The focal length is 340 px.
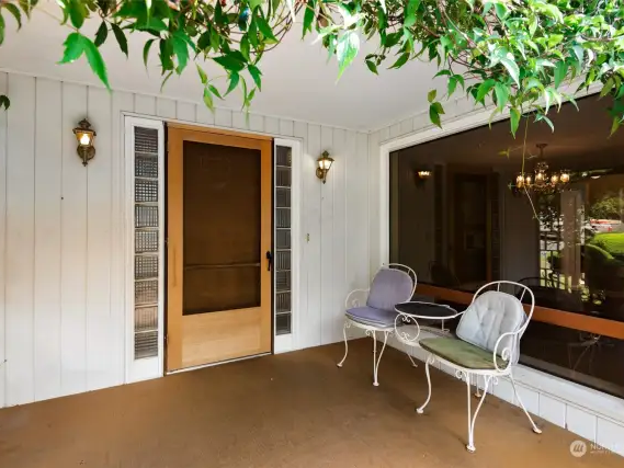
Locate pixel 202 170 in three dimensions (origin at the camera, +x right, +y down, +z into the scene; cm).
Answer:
(-107, -62, 328)

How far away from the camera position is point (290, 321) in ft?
12.3

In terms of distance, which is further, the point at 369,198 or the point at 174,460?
the point at 369,198

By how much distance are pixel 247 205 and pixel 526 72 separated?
276 cm

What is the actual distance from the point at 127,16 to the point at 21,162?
2.56m

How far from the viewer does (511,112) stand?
1129mm

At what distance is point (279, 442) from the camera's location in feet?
7.16

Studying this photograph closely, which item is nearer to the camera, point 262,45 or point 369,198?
point 262,45

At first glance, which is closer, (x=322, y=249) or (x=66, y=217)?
(x=66, y=217)

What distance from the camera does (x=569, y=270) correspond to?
2473mm

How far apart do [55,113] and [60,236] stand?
3.20 feet

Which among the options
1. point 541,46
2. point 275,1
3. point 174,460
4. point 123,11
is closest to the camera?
point 123,11

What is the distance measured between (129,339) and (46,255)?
37.2 inches

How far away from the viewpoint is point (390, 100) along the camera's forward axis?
3213mm

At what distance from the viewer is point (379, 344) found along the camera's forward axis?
4.08 m

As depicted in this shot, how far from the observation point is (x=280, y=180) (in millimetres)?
3703

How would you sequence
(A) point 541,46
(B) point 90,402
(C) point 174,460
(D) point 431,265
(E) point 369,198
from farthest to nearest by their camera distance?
(E) point 369,198 > (D) point 431,265 > (B) point 90,402 > (C) point 174,460 > (A) point 541,46

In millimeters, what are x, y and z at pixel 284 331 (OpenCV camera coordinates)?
(-304, 1072, 3726)

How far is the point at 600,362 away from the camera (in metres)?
2.34

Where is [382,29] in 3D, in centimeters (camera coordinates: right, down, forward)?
(22, -65, 109)

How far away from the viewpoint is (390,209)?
4.12m

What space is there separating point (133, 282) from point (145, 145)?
4.00ft

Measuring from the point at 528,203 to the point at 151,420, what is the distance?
3.23m
